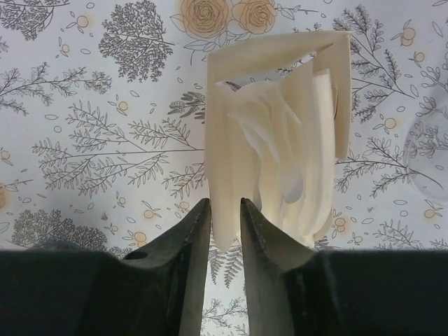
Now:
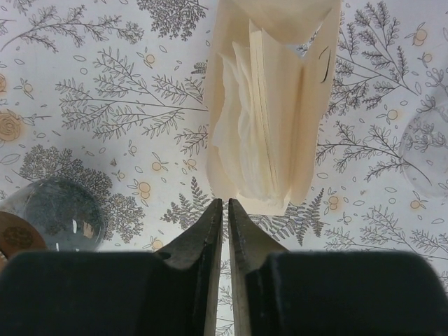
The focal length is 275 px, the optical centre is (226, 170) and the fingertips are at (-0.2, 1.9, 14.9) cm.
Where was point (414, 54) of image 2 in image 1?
[405, 56]
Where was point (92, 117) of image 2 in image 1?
[74, 175]
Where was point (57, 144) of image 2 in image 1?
[44, 206]
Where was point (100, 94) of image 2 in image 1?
[78, 149]
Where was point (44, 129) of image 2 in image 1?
[28, 194]
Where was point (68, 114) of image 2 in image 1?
[49, 175]
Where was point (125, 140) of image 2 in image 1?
[112, 192]
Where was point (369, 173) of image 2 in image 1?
[374, 188]
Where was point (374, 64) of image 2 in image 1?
[361, 73]
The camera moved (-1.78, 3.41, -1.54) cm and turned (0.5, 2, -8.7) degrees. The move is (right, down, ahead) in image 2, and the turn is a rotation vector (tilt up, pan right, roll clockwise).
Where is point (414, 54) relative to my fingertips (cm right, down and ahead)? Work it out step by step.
In image 1: (405, 56)
Lens distortion: small
With the camera's turn undone = (405, 56) rotated by (-0.5, -2, 8.7) degrees = (406, 88)
Parallax in y = 88 − 54 = 34 px
Pixels from centre = 88 − 170 = -82 px
Depth = (focal length × move down − pixels from centre × move ahead) / parallax = (275 × 3.41 − (-82) × (-1.54)) / 34 = (937.75 − 126.28) / 34 = 811.47 / 34 = 23.9 cm
Right of the camera ≈ 16.6 cm
Down from the camera ≈ -10.2 cm
From the fingertips = (right, down, depth) − fingertips = (16.6, -10.2, 23.9) − (-0.2, 1.9, 14.9) = (16.8, -12.1, 9.0) cm
Would closing now pinch that exact spot? no
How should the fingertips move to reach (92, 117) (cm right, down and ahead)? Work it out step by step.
In image 1: (74, 175)
Lens distortion: small
With the camera's turn undone = (74, 175) rotated by (-0.5, -2, 8.7) degrees = (62, 153)
Parallax in y = 153 − 117 = 36 px
Pixels from centre = 153 − 170 = -17 px
Depth = (focal length × move down − pixels from centre × move ahead) / parallax = (275 × 3.41 − (-17) × (-1.54)) / 36 = (937.75 − 26.18) / 36 = 911.57 / 36 = 25.3 cm
Right of the camera ≈ -12.5 cm
Down from the camera ≈ -4.9 cm
From the fingertips = (right, down, depth) − fingertips = (-12.5, -4.9, 25.3) − (-0.2, 1.9, 14.9) = (-12.3, -6.8, 10.4) cm
Would closing now pinch that exact spot? no
